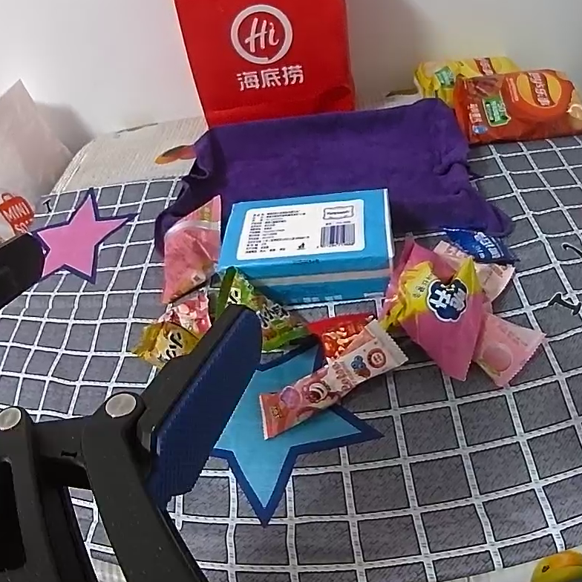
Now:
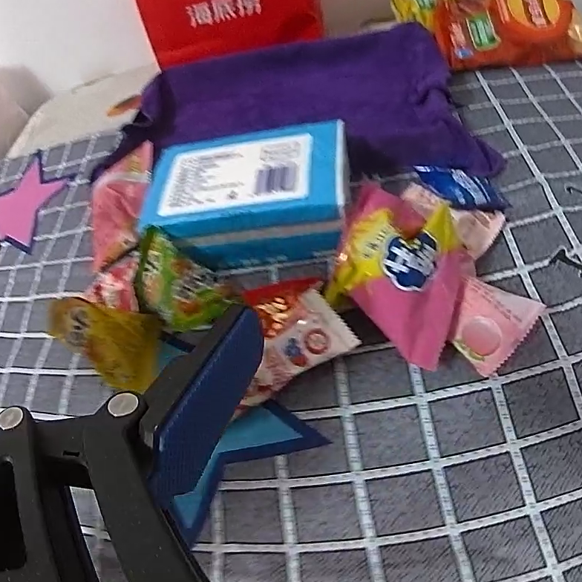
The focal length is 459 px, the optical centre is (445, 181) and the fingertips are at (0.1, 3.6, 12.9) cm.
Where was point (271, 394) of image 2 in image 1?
[337, 399]
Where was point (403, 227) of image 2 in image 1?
[439, 275]
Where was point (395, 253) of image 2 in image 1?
[437, 293]
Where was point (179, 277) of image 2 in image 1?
[258, 309]
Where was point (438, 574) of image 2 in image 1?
[466, 533]
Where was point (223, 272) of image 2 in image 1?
[288, 307]
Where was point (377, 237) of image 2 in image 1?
[423, 282]
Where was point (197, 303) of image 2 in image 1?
[272, 330]
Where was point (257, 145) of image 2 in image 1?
[318, 207]
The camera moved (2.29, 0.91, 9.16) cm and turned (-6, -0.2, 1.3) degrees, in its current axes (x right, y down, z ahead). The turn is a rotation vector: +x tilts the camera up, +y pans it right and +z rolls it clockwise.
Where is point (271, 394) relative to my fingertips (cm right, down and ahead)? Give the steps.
In image 1: (337, 399)
Lens distortion: too large to triangulate
Depth by eye ≈ 22.2 cm
Right of the camera ≈ -9.7 cm
Down from the camera ≈ 11.9 cm
Offset = (right, down, depth) - fingertips = (-9.7, 11.9, 22.2) - (0.1, 3.6, 12.9) = (-9.8, 8.3, 9.3) cm
If I closed now, would that point be between the fingertips? no
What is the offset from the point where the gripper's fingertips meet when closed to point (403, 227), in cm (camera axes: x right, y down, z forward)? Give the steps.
In image 1: (439, 275)
Lens distortion: small
With the camera's turn undone = (439, 275) rotated by (6, 0.2, -1.3) degrees = (442, 226)
Parallax in x = 442 - 403 = 39 px
Pixels from centre = 442 - 445 = -3 px
Depth = (focal length · move right - pixels from centre · move ahead) / parallax = (459 · 2.29 - (-3) · 9.16) / 39 = (1051.11 - (-27.48)) / 39 = 1078.59 / 39 = 27.7 cm
Right of the camera = (x - centre x) · depth / focal length = (403 - 445) · 27.7 / 459 = -2.5 cm
Down from the camera = (y - centre y) · depth / focal length = (227 - 181) · 27.7 / 459 = 2.8 cm
Offset = (right, down, depth) - fingertips = (-2.5, 2.8, 27.7) - (0.1, 3.6, 12.9) = (-2.6, -0.8, 14.8) cm
If I closed now, would that point be between the fingertips? no
